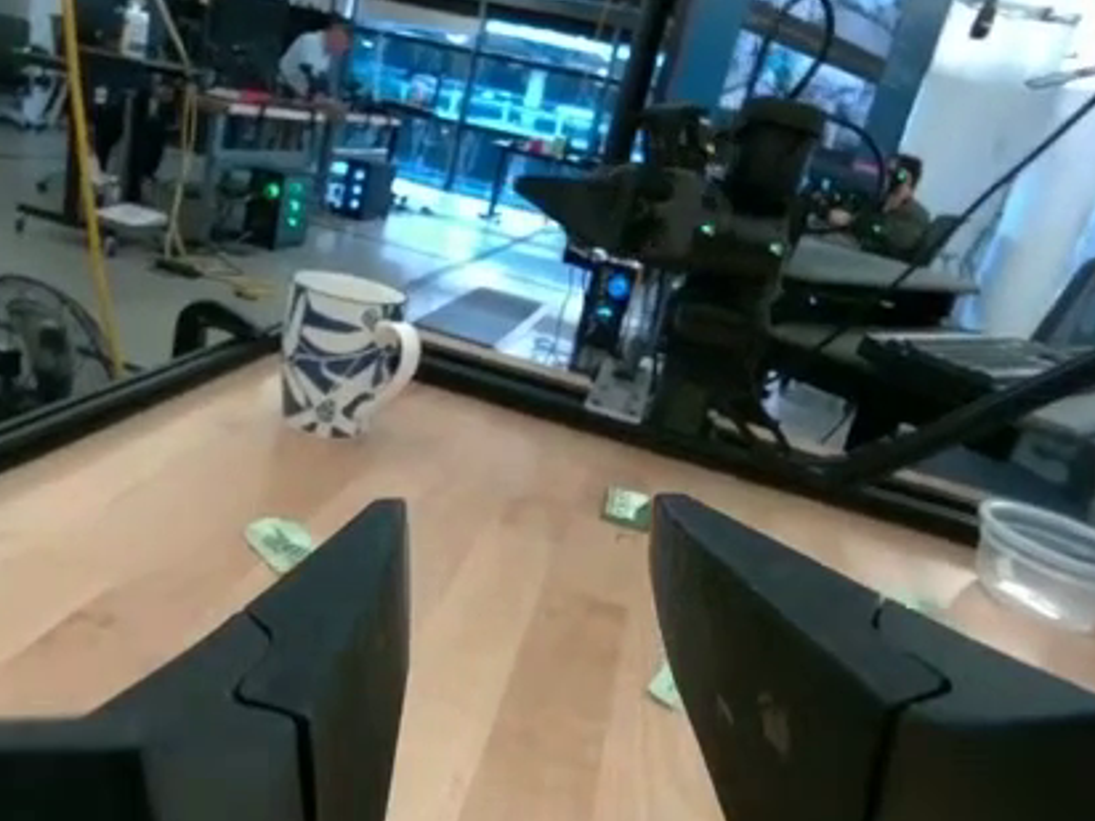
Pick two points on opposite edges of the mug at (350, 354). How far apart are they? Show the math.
Actual span ~ 9.7 cm
Edges: (283, 354), (418, 354)
Span in pixels = 418 - 283 = 135 px
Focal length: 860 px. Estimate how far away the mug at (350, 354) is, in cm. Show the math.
Distance = focal length * actual span / span in pixels = 860 * 9.7 / 135 = 61.8 cm
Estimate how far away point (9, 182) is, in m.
5.20
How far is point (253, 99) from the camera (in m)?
4.16
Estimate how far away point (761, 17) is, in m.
1.23
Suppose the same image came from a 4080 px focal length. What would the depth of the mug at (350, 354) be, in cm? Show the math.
Distance = focal length * actual span / span in pixels = 4080 * 9.7 / 135 = 293.2 cm
